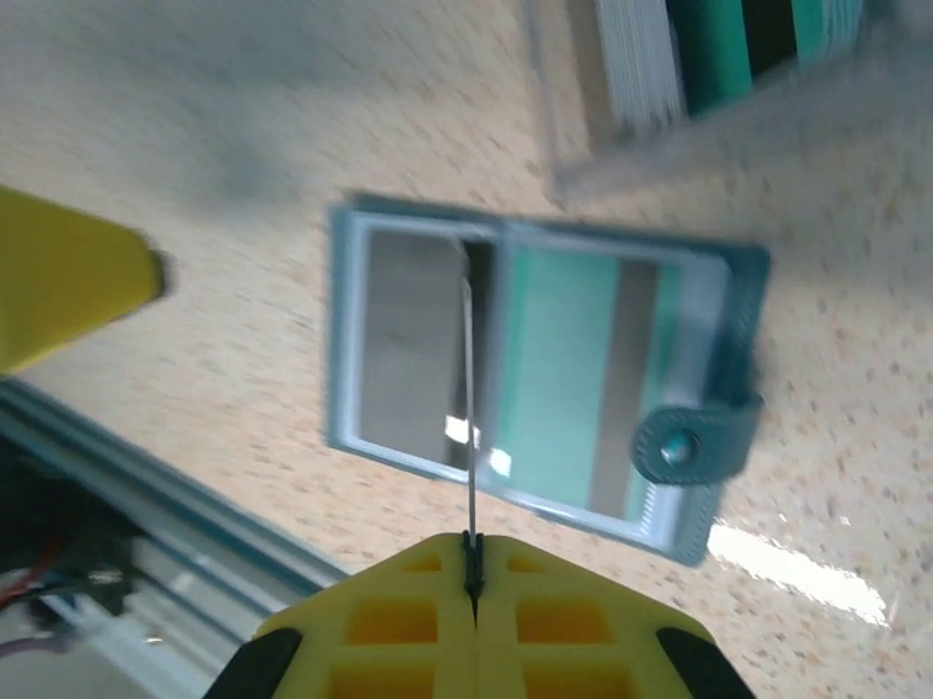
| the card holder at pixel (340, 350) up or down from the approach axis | down |
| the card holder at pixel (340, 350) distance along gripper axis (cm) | 14.4 |
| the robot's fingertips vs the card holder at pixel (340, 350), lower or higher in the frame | lower |
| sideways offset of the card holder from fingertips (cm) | left by 5.5 |
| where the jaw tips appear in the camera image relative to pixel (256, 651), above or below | above |
